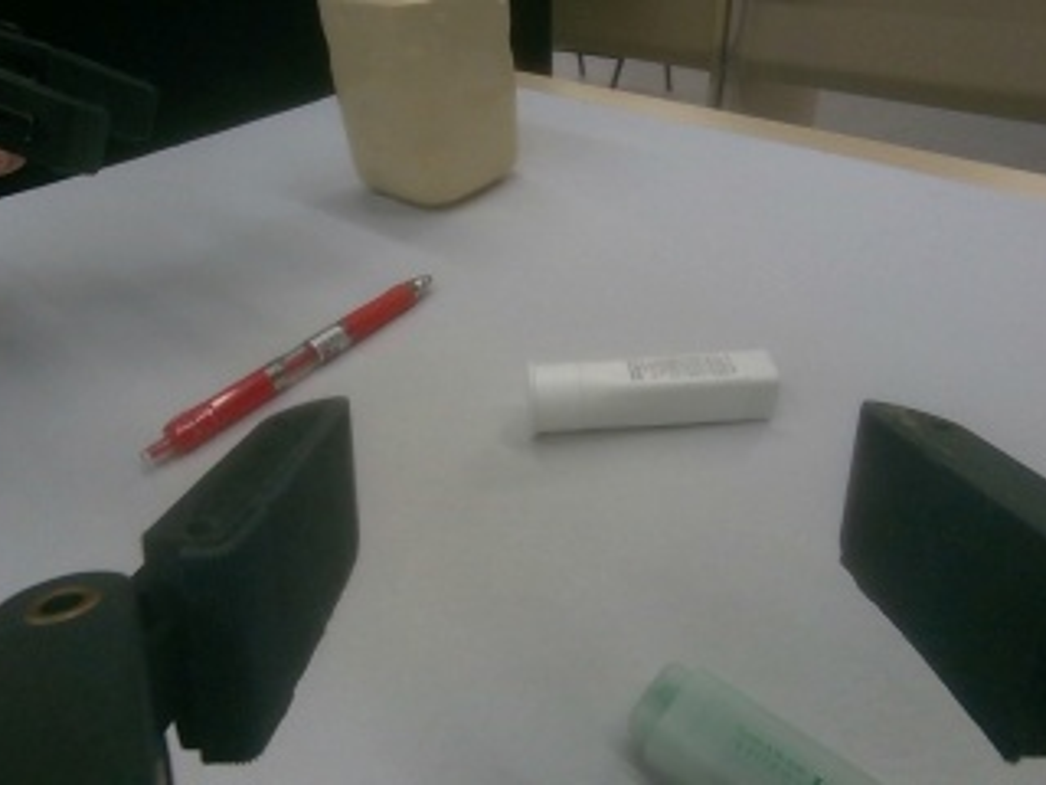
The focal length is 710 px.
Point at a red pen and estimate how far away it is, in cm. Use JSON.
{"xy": [233, 400], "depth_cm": 27.2}
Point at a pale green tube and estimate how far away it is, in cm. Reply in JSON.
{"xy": [710, 740], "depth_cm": 15.7}
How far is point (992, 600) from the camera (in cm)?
7.1
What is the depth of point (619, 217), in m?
0.40
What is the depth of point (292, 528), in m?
0.08
